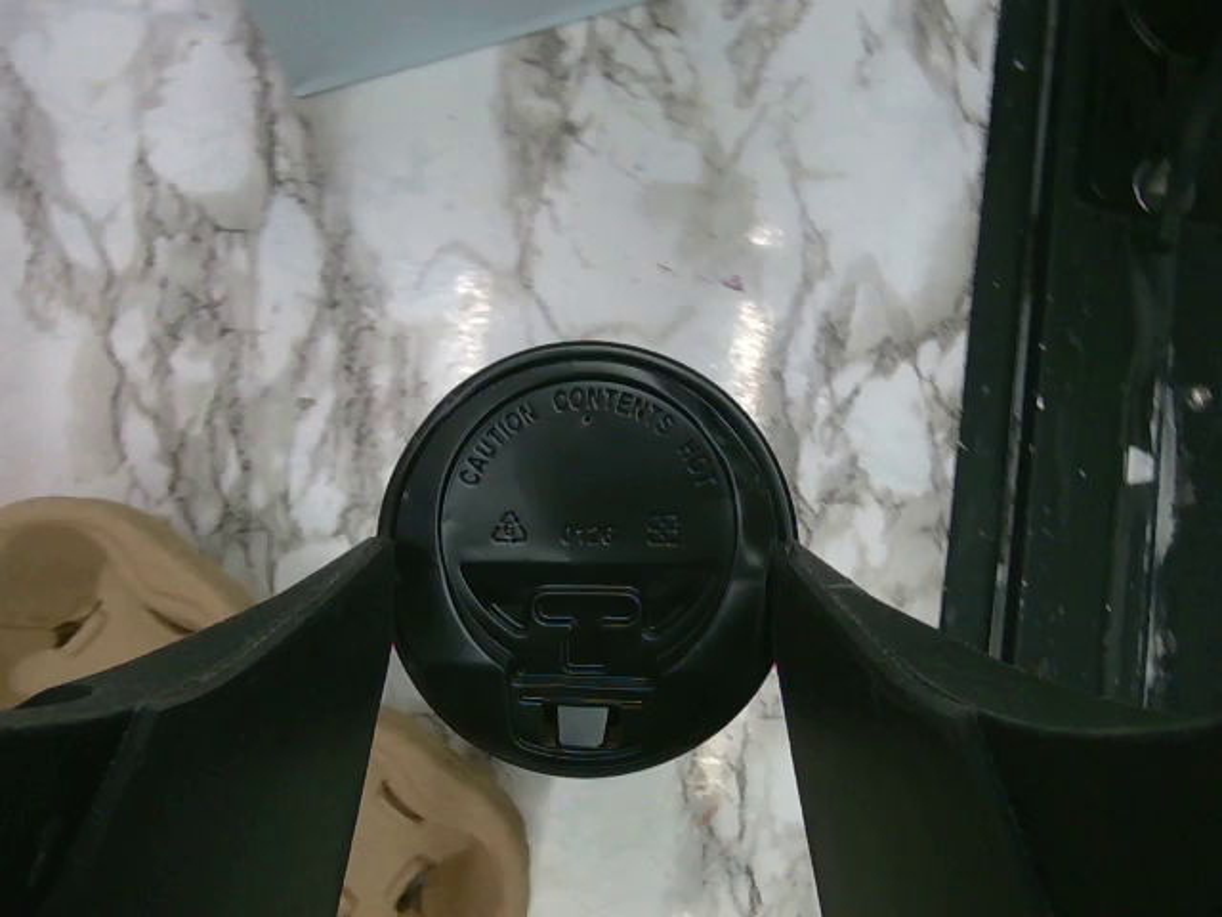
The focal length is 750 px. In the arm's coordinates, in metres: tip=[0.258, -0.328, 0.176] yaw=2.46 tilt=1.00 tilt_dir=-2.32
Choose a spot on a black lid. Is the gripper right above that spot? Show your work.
Black lid: pixel (587, 511)
Spot straight below the gripper: (584, 561)
Offset right in the picture ≈ 0.000 m
Offset up in the picture ≈ 0.010 m
Picture right, in the arm's axes = (cos(yaw), sin(yaw)) = (cos(2.46), sin(2.46)) = (-0.777, 0.630)
Picture up, in the arm's axes = (-sin(yaw), cos(yaw)) = (-0.630, -0.777)
Move = offset right * picture right + offset up * picture up = 0.000 * (-0.777, 0.630) + 0.010 * (-0.630, -0.777) = (-0.006, -0.008) m
Target = tip + move = (0.258, -0.328) + (-0.006, -0.008) = (0.252, -0.336) m
Length of the move = sqrt((-0.006)^2 + (-0.008)^2) = 0.010 m
Lined up (within 0.02 m)? 0.010 < 0.02, so yes
